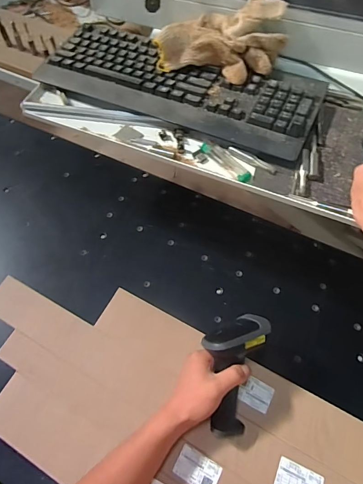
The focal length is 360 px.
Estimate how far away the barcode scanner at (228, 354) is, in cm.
51.8
